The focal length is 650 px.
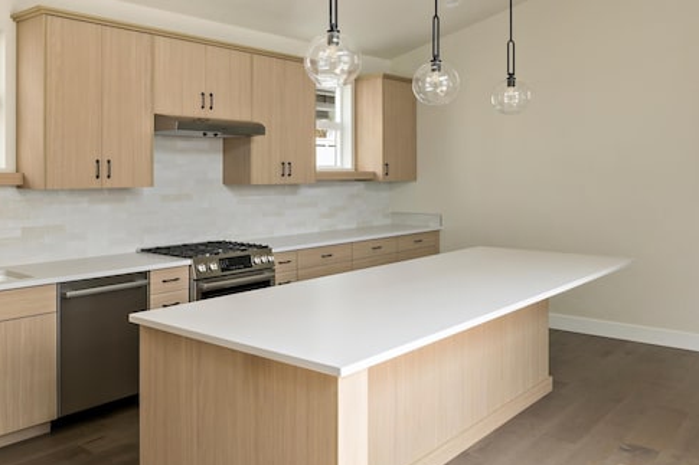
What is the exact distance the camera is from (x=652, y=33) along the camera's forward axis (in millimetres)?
5409

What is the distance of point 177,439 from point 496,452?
1.71m

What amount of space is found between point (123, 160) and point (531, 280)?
8.37ft

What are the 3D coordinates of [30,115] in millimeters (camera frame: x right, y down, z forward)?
(-1865, -683, 3747)

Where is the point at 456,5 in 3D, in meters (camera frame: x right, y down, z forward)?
(0.92, -1.97, 5.73)

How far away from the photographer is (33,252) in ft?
13.0

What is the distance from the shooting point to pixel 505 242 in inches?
250

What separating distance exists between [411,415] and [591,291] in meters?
3.49

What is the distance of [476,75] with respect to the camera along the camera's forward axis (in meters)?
6.43

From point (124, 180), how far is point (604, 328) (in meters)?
4.22

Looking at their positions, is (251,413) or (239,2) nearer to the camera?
(251,413)

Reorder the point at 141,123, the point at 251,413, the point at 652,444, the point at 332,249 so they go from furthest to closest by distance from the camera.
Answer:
the point at 332,249 > the point at 141,123 > the point at 652,444 > the point at 251,413

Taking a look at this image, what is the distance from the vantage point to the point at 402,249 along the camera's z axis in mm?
6318

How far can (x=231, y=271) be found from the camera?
14.5 ft

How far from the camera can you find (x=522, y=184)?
6214 mm

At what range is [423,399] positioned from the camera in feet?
9.94

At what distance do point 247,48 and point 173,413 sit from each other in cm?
318

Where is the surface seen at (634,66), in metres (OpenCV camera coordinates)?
(2.35, -1.37, 5.52)

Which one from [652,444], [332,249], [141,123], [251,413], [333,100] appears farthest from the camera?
[333,100]

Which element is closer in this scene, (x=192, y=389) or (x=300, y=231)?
(x=192, y=389)

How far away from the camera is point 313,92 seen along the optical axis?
18.0 feet

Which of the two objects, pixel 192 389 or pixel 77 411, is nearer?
pixel 192 389

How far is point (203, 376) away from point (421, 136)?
497cm
